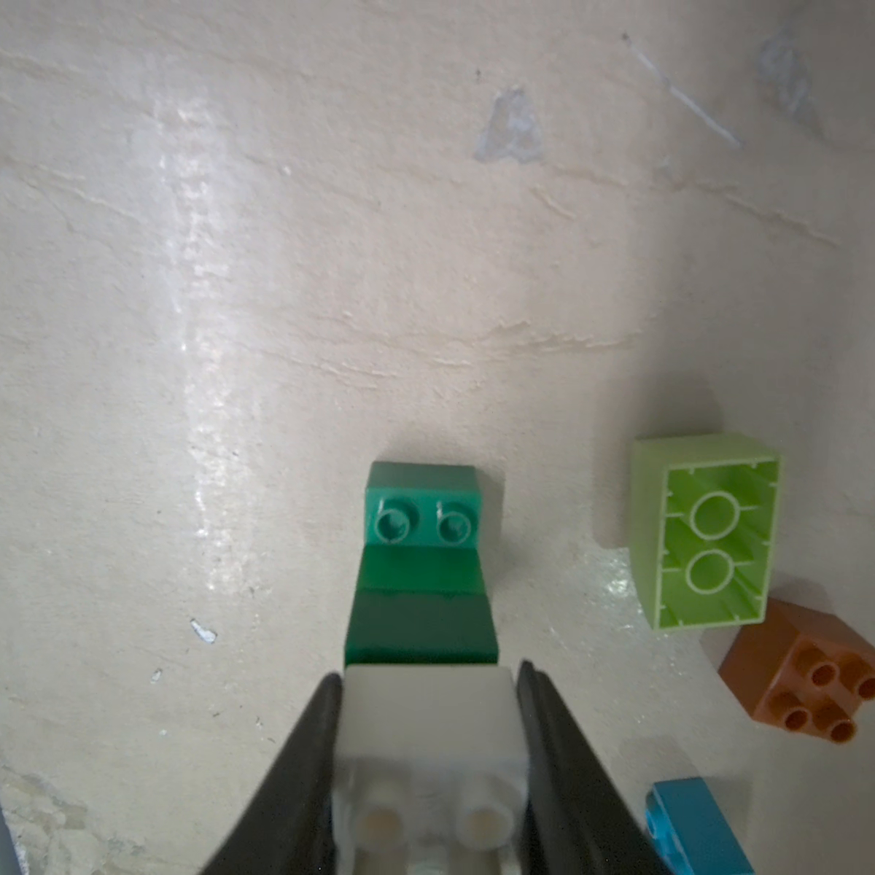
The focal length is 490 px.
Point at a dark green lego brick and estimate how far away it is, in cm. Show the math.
Pixel: (421, 499)
Endpoints: (365, 502), (480, 508)
Apparent size = sqrt((480 - 365)^2 + (508 - 502)^2) = 115 px
Actual size ≈ 3.1 cm
Distance from the camera = focal length * actual size / apparent size = 490 * 3.1 / 115 = 13.2 cm
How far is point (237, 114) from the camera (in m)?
0.12
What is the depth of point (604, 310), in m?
0.14
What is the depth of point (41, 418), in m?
0.14
